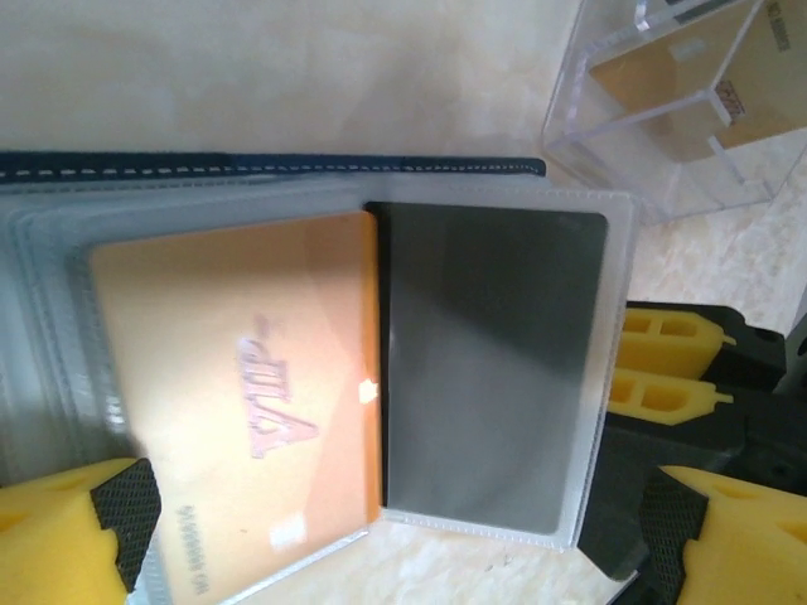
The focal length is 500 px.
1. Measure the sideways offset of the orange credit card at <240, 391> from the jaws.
Left by 1.3 in
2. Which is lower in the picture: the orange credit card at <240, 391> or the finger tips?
The finger tips
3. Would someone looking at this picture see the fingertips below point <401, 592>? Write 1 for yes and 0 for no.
0
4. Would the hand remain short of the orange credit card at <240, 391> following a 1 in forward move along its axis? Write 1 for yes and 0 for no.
0
